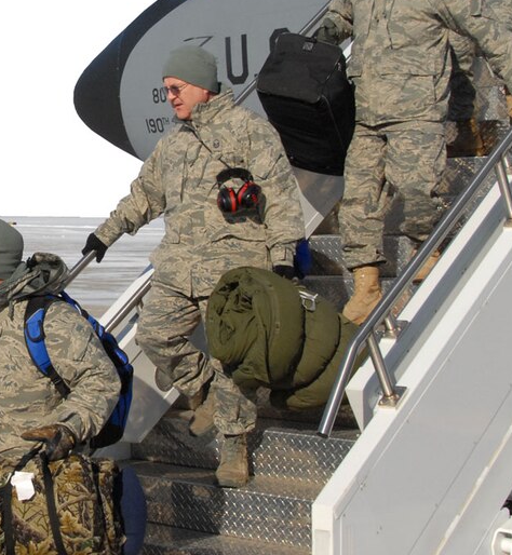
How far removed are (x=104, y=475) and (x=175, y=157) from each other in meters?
1.56

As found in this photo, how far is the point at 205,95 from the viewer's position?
15.4 feet

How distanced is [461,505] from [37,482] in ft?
4.32

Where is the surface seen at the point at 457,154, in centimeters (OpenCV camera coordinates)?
(95, -58, 585)

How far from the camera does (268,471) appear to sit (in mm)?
4676

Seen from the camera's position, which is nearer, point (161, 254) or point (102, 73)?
point (161, 254)

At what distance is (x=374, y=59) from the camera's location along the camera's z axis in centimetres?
501

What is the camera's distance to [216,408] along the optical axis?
15.1 ft

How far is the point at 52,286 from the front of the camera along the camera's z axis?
3.83 m

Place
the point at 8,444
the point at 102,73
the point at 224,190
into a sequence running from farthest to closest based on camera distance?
the point at 102,73 → the point at 224,190 → the point at 8,444

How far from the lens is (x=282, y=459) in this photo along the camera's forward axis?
4646 millimetres

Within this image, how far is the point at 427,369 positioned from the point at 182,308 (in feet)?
4.15

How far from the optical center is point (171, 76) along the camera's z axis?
4.63 meters

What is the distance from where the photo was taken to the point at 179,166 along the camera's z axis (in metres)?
4.73

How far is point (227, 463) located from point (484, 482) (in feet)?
3.45

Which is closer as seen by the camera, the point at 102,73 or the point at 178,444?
the point at 178,444

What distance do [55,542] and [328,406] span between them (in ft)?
2.83

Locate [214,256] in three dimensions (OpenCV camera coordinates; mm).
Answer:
(-155, -79, 4587)

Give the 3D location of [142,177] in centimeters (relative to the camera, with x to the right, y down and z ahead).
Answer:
(-46, -41, 498)

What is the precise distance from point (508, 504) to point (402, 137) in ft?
4.85

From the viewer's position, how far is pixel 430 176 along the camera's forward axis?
490 cm

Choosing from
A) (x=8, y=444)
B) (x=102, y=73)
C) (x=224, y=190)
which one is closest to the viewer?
(x=8, y=444)

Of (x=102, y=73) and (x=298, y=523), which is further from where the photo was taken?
(x=102, y=73)
